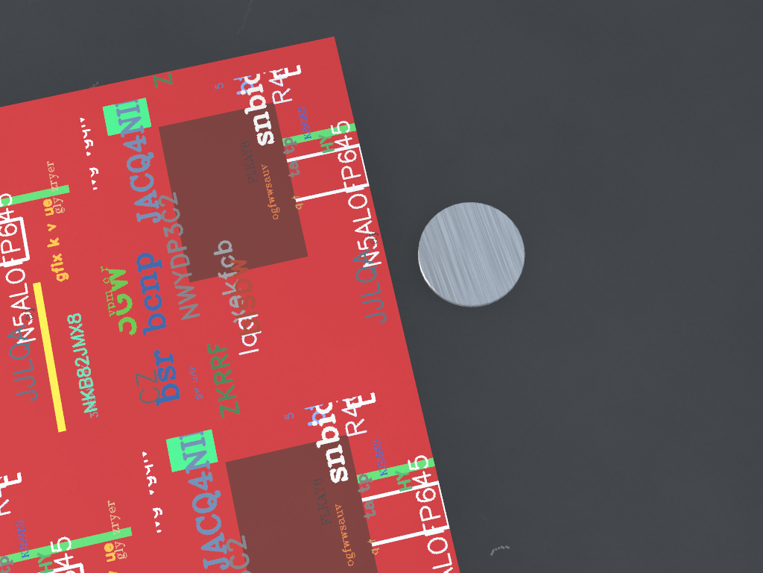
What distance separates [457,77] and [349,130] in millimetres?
38

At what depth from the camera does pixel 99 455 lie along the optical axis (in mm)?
290

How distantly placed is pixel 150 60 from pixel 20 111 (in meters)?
0.038

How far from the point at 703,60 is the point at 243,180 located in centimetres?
12.0

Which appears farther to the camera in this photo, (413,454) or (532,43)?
(532,43)

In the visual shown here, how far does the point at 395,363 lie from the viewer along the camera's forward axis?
29.4 centimetres

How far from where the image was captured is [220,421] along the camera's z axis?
292 mm

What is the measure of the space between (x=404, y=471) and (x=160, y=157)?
9.2cm

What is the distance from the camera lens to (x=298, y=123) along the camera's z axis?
1.007 feet

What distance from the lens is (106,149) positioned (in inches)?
12.03

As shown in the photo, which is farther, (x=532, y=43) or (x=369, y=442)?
(x=532, y=43)

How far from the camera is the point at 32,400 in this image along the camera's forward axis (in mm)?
293

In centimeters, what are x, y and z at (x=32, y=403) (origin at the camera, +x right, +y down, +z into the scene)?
(-7.8, 2.6, 29.2)

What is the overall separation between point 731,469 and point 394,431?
81 millimetres

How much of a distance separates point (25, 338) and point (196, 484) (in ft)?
0.168

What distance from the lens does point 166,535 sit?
0.286 meters

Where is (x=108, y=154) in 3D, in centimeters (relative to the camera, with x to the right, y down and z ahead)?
(-6.3, -3.1, 30.5)

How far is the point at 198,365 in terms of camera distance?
294 millimetres

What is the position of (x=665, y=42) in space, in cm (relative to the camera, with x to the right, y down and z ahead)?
(7.1, -6.1, 33.1)

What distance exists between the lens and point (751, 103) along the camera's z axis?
327 millimetres

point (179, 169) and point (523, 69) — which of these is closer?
point (179, 169)
